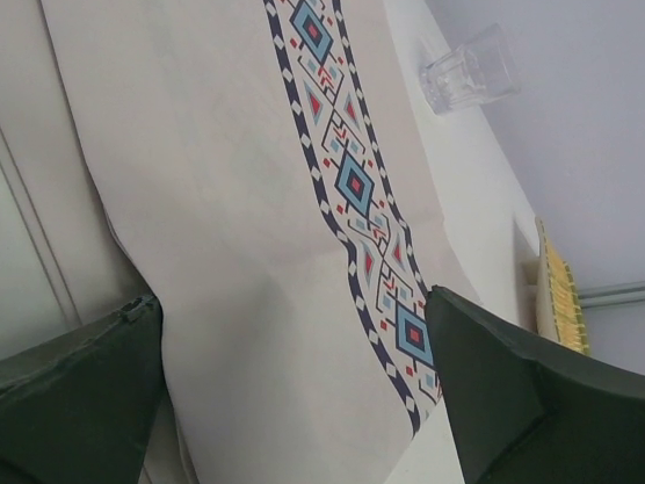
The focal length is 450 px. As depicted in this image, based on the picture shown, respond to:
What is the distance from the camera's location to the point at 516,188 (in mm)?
632

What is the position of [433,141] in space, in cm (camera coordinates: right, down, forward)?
(9.8, -9.0, 40.5)

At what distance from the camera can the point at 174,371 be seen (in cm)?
14.1

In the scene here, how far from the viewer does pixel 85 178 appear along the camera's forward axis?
13.9 centimetres

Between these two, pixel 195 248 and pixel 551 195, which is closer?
pixel 195 248

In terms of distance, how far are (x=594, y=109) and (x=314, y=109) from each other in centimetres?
47.9

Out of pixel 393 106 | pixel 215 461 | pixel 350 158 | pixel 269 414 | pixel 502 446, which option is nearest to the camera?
pixel 502 446

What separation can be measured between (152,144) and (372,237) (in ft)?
0.47

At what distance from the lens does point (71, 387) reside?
81 millimetres

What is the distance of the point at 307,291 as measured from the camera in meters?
0.20

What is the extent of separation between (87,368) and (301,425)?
110 millimetres

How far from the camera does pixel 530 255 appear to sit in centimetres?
60.2

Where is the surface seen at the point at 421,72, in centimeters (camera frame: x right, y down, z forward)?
(9.3, -15.9, 42.6)

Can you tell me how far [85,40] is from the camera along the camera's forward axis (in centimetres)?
15.0

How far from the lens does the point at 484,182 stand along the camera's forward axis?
20.04 inches

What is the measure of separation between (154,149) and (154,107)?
0.059 feet

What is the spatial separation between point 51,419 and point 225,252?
100mm

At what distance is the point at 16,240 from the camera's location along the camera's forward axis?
119mm

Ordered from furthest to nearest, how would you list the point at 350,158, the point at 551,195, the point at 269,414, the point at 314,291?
the point at 551,195
the point at 350,158
the point at 314,291
the point at 269,414

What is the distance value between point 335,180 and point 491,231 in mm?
287

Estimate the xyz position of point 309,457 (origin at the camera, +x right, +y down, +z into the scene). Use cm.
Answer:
(-0.5, 8.6, 17.8)

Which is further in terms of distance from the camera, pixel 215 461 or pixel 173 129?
pixel 173 129

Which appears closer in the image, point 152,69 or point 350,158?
point 152,69
